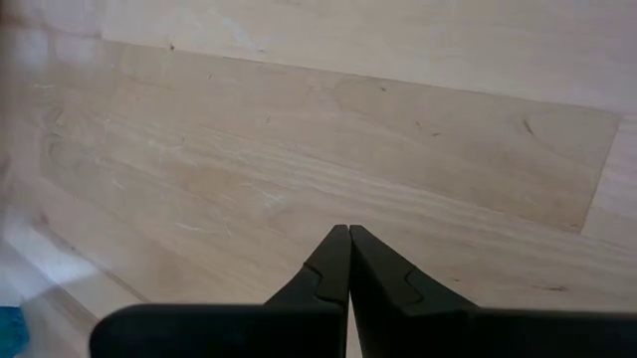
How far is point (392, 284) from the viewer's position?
6.5 cm

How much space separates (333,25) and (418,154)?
83mm

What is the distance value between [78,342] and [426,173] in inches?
13.73

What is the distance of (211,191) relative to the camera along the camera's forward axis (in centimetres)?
21.4

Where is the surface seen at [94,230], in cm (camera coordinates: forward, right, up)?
(28.0, -19.9, -4.4)

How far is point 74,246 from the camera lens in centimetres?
29.6

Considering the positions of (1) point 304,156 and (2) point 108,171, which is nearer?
(1) point 304,156

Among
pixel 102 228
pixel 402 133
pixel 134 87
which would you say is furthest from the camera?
pixel 102 228

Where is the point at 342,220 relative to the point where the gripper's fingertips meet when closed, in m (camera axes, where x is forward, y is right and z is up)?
(0.061, 0.002, -0.002)

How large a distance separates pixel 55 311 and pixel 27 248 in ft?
0.267

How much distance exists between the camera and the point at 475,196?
0.140 metres

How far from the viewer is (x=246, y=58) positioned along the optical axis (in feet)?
0.650

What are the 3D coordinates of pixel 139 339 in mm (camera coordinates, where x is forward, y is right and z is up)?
(35, -20, -17)

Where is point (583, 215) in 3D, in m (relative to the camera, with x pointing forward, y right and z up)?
(0.123, 0.102, -0.013)

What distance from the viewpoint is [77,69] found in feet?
0.950

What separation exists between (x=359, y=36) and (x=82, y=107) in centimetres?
26.5

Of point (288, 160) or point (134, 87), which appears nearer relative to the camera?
point (288, 160)

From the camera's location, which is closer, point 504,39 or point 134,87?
point 504,39

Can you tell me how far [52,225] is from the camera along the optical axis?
31.5cm

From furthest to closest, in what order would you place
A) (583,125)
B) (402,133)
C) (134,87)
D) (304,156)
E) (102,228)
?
(102,228), (134,87), (304,156), (402,133), (583,125)

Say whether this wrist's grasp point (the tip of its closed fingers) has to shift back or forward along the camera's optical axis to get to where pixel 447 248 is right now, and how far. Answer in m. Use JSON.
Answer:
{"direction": "forward", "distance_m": 0.037}

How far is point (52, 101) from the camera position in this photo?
311mm

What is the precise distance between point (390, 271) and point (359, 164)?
0.324ft

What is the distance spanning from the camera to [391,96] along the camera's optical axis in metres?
0.157

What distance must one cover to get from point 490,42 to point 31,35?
42.6 centimetres

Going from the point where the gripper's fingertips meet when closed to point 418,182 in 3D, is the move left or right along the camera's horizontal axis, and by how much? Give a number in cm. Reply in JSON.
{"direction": "right", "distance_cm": 3.6}

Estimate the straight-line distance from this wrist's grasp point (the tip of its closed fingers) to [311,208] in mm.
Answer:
71
